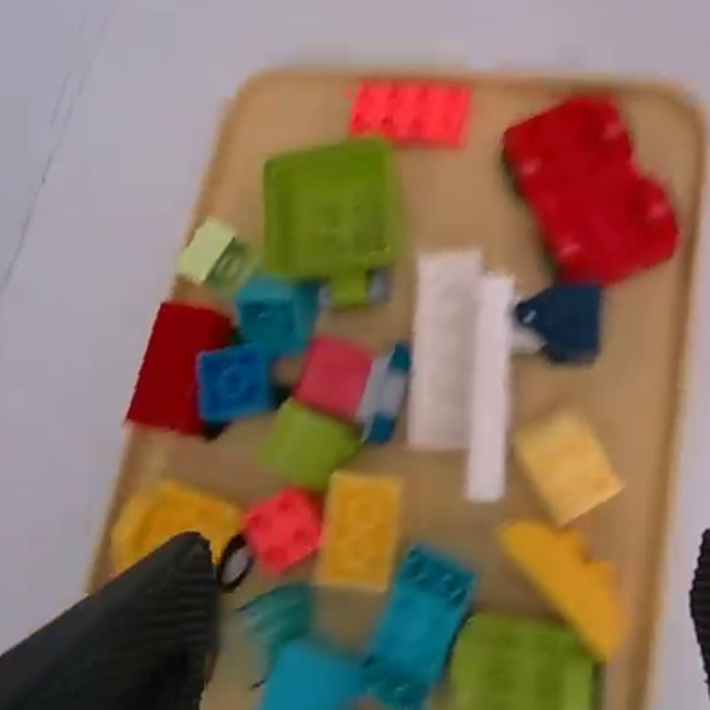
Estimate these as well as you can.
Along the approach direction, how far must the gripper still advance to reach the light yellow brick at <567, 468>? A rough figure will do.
18 centimeters
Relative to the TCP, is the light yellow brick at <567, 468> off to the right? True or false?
true
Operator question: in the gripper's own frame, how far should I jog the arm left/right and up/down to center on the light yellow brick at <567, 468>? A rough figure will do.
5 centimeters right, 13 centimeters down
